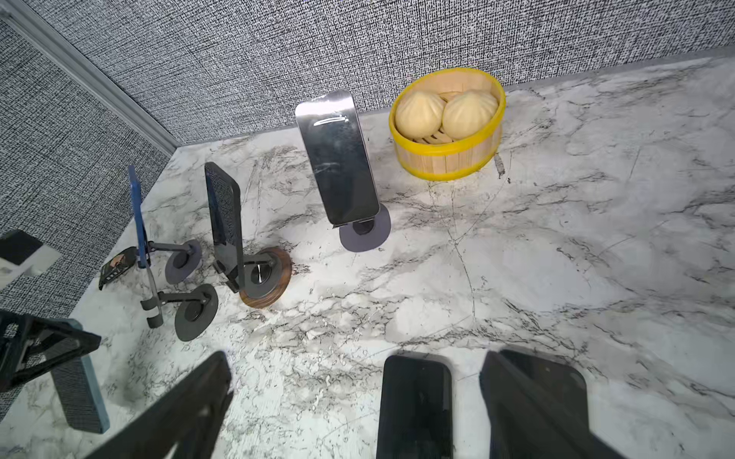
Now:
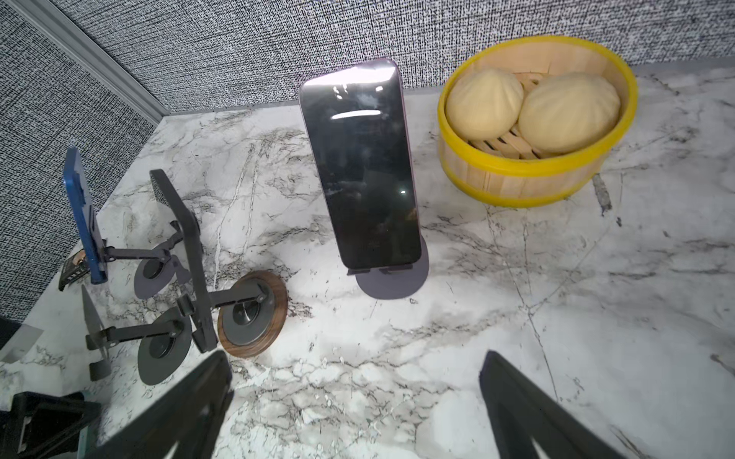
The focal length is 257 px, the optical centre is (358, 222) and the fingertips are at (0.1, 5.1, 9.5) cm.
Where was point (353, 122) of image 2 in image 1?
[328, 125]
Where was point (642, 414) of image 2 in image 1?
[520, 288]
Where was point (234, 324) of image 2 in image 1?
[252, 284]
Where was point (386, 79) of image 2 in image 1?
[345, 100]
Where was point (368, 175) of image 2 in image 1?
[340, 158]
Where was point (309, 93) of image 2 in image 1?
[300, 111]
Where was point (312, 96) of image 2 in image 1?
[301, 112]
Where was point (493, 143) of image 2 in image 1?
[428, 139]
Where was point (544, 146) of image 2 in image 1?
[457, 136]
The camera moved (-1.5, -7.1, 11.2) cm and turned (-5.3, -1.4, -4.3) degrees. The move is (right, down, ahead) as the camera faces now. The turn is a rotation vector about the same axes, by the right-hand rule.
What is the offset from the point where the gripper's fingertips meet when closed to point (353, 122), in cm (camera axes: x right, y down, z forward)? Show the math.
Same point in image 1: (328, 125)
Lens distortion: small, but non-square pixels can throw off triangulation
Estimated depth ≈ 17.8 cm
Right of the camera ≈ -0.3 cm
Down from the camera ≈ -6.5 cm
From the fingertips = (right, down, depth) − fingertips = (-0.3, -6.5, 17.8) − (0.1, 5.1, 9.5) = (-0.4, -11.6, 8.3) cm
Would closing now pinch that exact spot? no
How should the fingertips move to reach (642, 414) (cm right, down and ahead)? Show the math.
Same point in image 1: (520, 288)
Lens distortion: small
With the camera's turn undone = (520, 288) rotated by (5.3, 1.4, 4.3) degrees = (521, 276)
Shift in y = 276 − 414 = -138 px
Pixels from centre = 276 − 222 = 54 px
Depth = (focal length × move down − pixels from centre × move ahead) / shift = (257 × (-7.1) − 54 × 11.2) / (-138) = (-1824.7 − 604.8) / (-138) = -2429.5 / (-138) = 17.6 cm
Right of the camera ≈ 19.5 cm
Down from the camera ≈ 12.3 cm
From the fingertips = (right, down, depth) − fingertips = (19.5, 12.3, 17.6) − (0.1, 5.1, 9.5) = (19.4, 7.2, 8.1) cm
Would closing now pinch that exact spot? no
